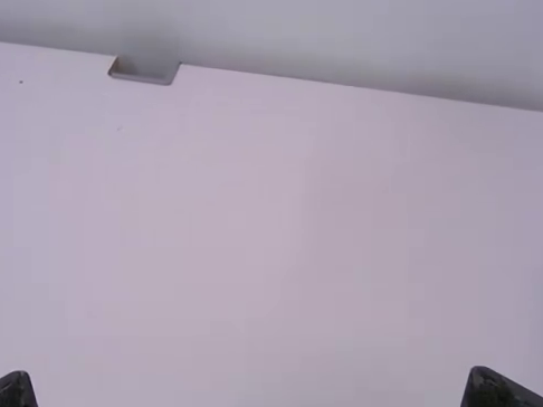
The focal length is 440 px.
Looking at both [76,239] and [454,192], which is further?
[454,192]

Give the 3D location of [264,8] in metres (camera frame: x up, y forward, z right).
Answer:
(0.170, 0.395, -0.007)

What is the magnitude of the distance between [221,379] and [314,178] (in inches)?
6.60

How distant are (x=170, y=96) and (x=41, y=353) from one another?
0.24m

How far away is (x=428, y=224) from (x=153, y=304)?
20.5 centimetres

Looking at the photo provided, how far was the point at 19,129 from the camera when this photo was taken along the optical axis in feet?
1.23

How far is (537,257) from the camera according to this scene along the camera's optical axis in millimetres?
312

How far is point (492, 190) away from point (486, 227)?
3.6cm

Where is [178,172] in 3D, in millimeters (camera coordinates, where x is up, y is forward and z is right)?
(24, 351, -75)

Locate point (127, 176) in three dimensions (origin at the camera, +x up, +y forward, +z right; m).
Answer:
(0.022, 0.348, -0.115)

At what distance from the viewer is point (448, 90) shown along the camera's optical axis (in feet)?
1.38

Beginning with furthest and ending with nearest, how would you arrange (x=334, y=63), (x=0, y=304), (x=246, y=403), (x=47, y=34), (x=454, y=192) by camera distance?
(x=47, y=34)
(x=334, y=63)
(x=454, y=192)
(x=0, y=304)
(x=246, y=403)

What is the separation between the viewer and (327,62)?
1.393ft

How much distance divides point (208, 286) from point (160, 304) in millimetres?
34

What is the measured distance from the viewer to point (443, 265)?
0.31 m

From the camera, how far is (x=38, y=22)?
1.479 feet

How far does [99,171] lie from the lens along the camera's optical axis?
0.35 metres

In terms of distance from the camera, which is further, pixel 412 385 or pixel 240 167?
pixel 240 167

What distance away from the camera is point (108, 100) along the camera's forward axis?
0.40 metres

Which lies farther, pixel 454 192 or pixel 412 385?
pixel 454 192

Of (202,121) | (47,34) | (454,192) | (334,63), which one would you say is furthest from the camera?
(47,34)

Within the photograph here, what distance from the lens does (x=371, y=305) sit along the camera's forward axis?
0.951ft

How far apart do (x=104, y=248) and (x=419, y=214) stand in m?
0.23
